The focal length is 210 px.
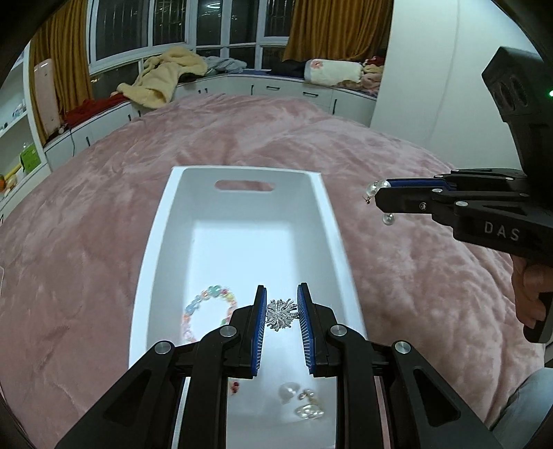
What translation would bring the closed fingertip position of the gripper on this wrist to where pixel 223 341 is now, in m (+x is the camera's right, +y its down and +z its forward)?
(-0.021, 0.004, -0.060)

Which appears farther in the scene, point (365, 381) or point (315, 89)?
point (315, 89)

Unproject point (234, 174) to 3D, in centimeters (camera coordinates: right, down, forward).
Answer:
(-5.5, -7.9, 25.1)

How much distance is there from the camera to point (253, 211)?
305 mm

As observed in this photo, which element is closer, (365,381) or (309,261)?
(365,381)

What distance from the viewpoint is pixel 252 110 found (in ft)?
1.821

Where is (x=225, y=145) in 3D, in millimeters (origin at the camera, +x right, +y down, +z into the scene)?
(-118, -203, 422)

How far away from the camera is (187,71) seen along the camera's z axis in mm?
1268

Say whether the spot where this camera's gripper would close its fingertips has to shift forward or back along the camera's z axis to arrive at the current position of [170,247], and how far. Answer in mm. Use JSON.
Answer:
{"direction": "forward", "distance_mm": 65}

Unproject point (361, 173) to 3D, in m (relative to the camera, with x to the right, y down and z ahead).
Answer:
(0.195, -0.154, 0.462)

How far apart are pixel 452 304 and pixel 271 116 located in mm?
640

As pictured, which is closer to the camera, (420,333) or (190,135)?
(420,333)

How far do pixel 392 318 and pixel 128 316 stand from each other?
34.9 centimetres

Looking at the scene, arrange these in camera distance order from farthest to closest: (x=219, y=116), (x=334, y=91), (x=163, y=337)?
(x=334, y=91) > (x=219, y=116) > (x=163, y=337)

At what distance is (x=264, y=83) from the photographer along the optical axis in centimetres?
153.6

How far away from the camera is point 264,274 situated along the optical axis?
0.276 metres

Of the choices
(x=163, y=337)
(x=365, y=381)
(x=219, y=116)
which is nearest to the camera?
(x=365, y=381)

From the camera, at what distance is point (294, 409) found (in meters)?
0.179

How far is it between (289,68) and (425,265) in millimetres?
1912

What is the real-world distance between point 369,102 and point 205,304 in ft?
5.509

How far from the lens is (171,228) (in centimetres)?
19.9

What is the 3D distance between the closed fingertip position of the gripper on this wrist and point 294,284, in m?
0.147

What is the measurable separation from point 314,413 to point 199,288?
8.04 inches

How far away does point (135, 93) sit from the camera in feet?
3.130

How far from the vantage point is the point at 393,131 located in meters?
1.060

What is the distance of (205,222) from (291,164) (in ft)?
0.745

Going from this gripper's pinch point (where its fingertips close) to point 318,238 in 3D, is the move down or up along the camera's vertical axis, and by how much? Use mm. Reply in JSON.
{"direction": "up", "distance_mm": 35}
